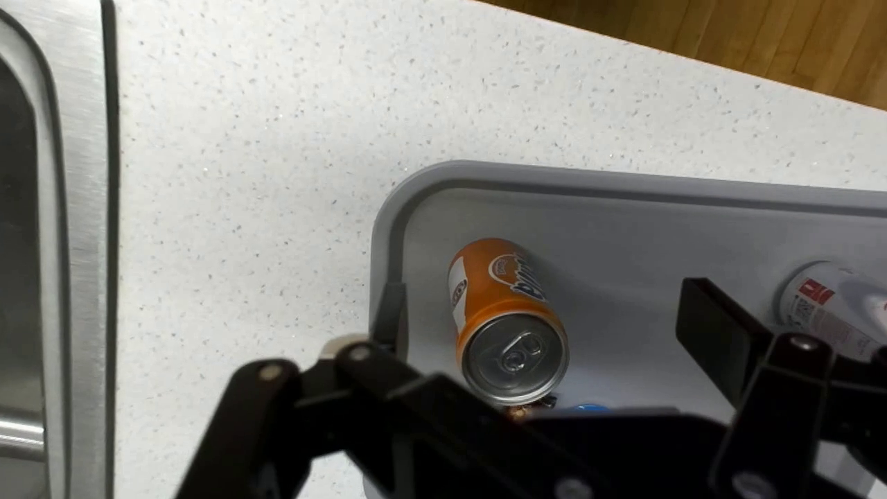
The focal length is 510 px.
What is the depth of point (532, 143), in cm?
32.1
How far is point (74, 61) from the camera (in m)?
0.29
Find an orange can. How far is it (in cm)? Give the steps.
Pixel: (503, 305)
Edges: (455, 345), (546, 300)
Size in the image = √((546 − 455)² + (345 − 300)²) = 102 px
Real size ≈ 5.0 cm
Depth = focal length × real size ÷ size in the image = 510 × 5.0 ÷ 102 = 25.0 cm
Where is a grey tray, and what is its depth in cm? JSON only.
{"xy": [624, 235], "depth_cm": 34.3}
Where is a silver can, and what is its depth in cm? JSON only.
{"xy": [835, 312], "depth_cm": 31.6}
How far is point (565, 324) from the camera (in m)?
0.36
